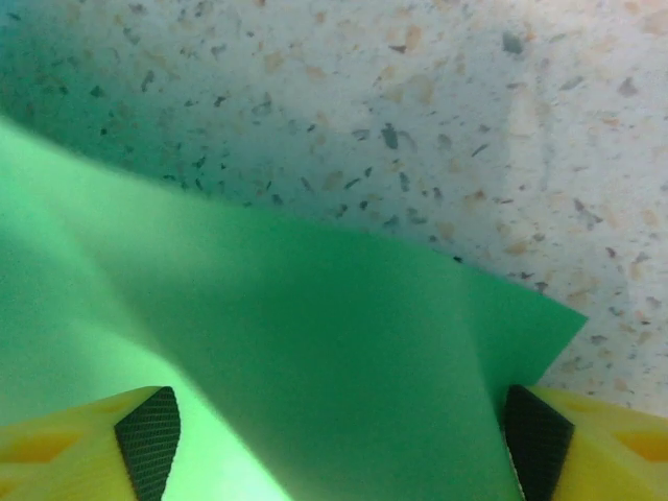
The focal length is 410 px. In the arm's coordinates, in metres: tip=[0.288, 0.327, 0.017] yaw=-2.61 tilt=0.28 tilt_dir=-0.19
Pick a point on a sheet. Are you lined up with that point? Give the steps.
Sheet: pixel (344, 377)
Going straight down, the gripper lands at: (345, 396)
Offset right in the image ≈ 0.000 m
Offset up in the image ≈ 0.004 m
Image right, in the arm's axes = (cos(yaw), sin(yaw)) = (cos(-2.61), sin(-2.61)) = (-0.862, -0.507)
Image up, in the arm's axes = (-sin(yaw), cos(yaw)) = (0.507, -0.862)
Move = offset right × image right + offset up × image up = 0.000 × (-0.862, -0.507) + 0.004 × (0.507, -0.862) = (0.002, -0.003) m
Target = tip + move = (0.288, 0.327) + (0.002, -0.003) = (0.290, 0.324) m
Distance to move = √(0.002² + (-0.003)²) = 0.004 m
Lined up (within 0.02 m)? 0.004 < 0.02, so yes
